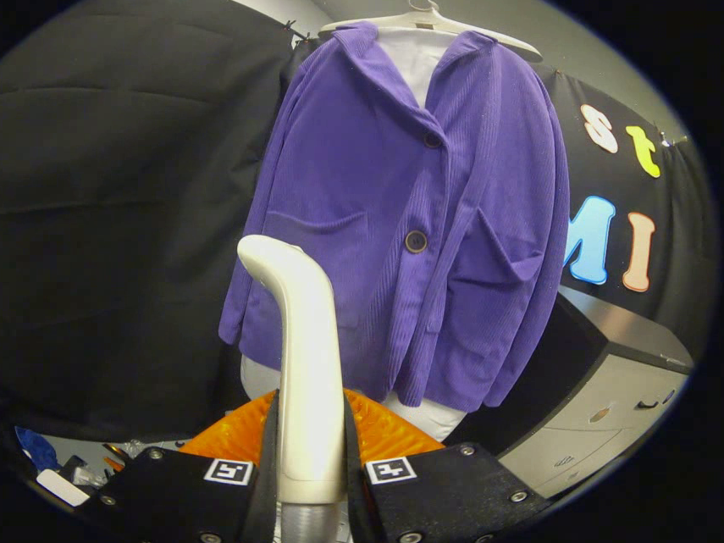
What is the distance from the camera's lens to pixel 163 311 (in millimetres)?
668

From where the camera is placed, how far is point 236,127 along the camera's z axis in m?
0.715

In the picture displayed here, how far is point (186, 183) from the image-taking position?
0.635 m

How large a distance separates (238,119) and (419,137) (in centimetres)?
76.8

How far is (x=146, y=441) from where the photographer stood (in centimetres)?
63.9

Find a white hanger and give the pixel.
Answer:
(433, 20)

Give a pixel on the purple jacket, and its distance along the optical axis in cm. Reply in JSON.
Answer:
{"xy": [403, 220], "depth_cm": 25.5}

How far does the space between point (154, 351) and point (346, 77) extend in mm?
941

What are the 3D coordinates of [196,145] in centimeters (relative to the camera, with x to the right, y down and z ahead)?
(-45.7, -42.8, 62.0)

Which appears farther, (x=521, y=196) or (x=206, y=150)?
(x=206, y=150)

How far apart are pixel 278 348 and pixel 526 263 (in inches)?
11.52

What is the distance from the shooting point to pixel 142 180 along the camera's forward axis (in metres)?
0.514

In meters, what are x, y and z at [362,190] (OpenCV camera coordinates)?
(0.003, -0.097, 0.280)

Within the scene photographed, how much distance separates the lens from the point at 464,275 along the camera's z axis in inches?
9.88

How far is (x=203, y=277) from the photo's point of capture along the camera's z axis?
0.765m

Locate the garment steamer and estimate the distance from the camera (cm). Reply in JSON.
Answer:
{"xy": [301, 364], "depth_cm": 11.9}

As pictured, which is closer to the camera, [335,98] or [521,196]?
[521,196]

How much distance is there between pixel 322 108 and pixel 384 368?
1.098 ft

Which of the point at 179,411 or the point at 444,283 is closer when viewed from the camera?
the point at 444,283

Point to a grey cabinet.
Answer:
(614, 397)

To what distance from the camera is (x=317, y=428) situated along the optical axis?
95mm
